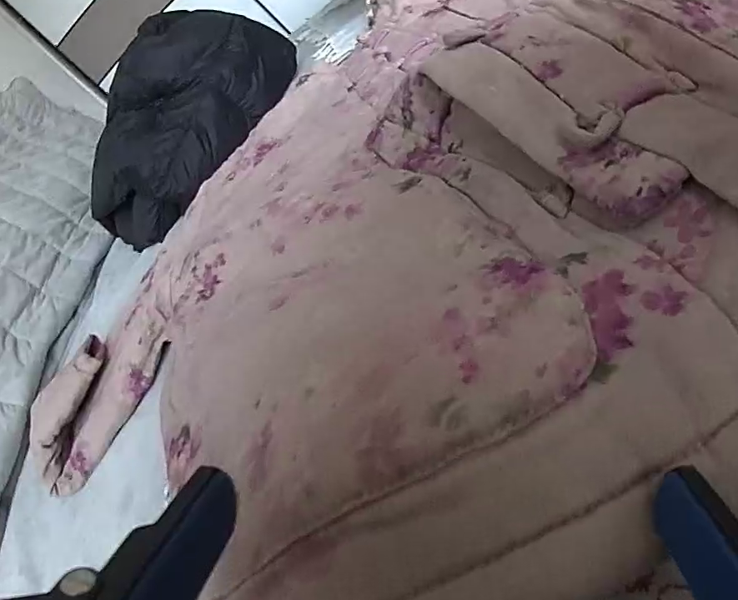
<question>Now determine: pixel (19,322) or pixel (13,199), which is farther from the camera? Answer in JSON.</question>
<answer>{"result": "pixel (13,199)"}</answer>
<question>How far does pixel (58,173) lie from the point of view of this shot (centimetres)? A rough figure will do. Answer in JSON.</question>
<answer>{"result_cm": 95}</answer>
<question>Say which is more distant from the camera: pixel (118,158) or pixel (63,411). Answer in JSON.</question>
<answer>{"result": "pixel (118,158)"}</answer>
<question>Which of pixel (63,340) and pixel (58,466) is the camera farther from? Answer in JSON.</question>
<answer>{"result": "pixel (63,340)"}</answer>
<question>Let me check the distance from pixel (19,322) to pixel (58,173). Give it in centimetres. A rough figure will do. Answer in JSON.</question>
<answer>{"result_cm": 44}</answer>
